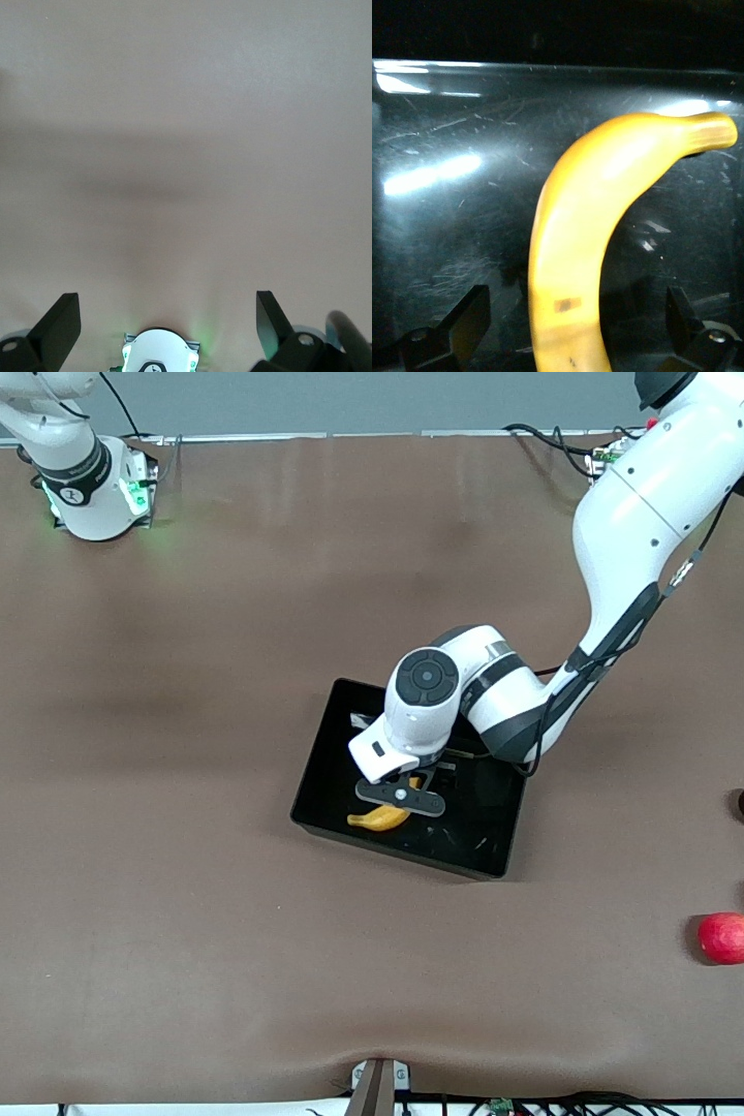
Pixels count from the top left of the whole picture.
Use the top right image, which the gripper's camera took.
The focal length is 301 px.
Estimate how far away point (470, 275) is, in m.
0.165
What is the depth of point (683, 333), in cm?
12.3
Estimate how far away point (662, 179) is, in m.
0.163
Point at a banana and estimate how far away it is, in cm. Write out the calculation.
Pixel: (603, 194)
Edge pixels: (533, 357), (665, 116)
Span in the image = sqrt((665 - 533)^2 + (357 - 116)^2) = 275 px
Actual span: about 12.0 cm
Depth = focal length * actual span / span in the image = 301 * 12.0 / 275 = 13.1 cm
